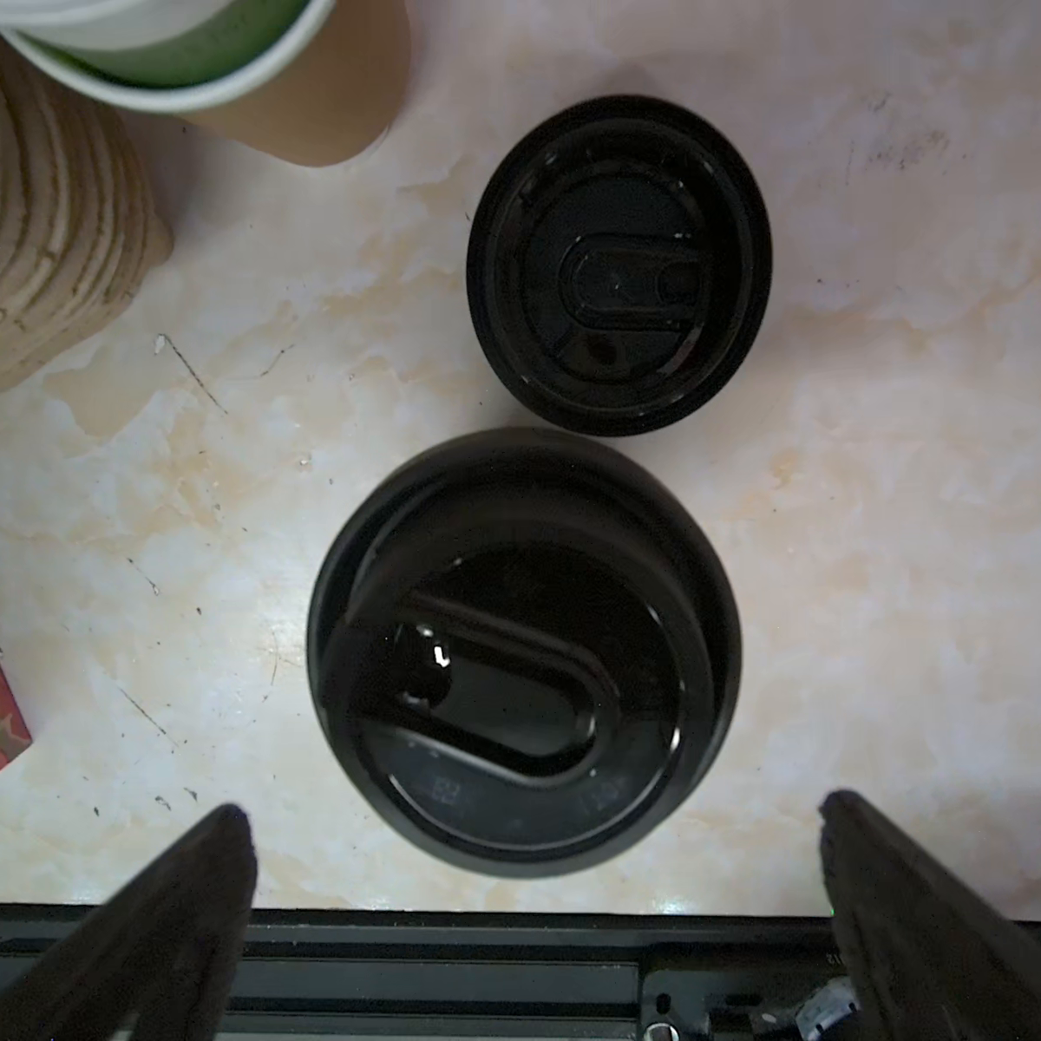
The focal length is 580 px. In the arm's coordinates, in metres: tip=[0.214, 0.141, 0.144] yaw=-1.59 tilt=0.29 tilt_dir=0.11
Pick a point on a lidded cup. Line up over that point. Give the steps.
Lidded cup: at (524, 650)
Where the gripper would land: (544, 778)
Error right in the picture ~ -0.004 m
Error up in the picture ~ 0.024 m
Picture right, in the arm's axes = (cos(yaw), sin(yaw)) = (cos(-1.59), sin(-1.59)) = (-0.019, -1.000)
Picture up, in the arm's axes = (-sin(yaw), cos(yaw)) = (1.000, -0.019)
Move = error right * picture right + error up * picture up = -0.004 * (-0.019, -1.000) + 0.024 * (1.000, -0.019) = (0.024, 0.004) m
Goal = tip + move = (0.214, 0.141) + (0.024, 0.004) = (0.238, 0.145) m
Distance to move = sqrt(0.024**2 + 0.004**2) = 0.024 m
Lined up before moving (within 0.02 m)? 0.024 >= 0.02, so no
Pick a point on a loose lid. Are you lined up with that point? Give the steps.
Loose lid: at (618, 265)
Where the gripper would land: (544, 778)
Error right in the picture ~ 0.019 m
Error up in the picture ~ 0.103 m
Picture right, in the arm's axes = (cos(yaw), sin(yaw)) = (cos(-1.59), sin(-1.59)) = (-0.019, -1.000)
Picture up, in the arm's axes = (-sin(yaw), cos(yaw)) = (1.000, -0.019)
Move = error right * picture right + error up * picture up = 0.019 * (-0.019, -1.000) + 0.103 * (1.000, -0.019) = (0.103, -0.021) m
Goal = tip + move = (0.214, 0.141) + (0.103, -0.021) = (0.317, 0.120) m
Distance to move = sqrt(0.103**2 + (-0.021)**2) = 0.105 m
Lined up (within 0.02 m)? 0.105 >= 0.02, so no
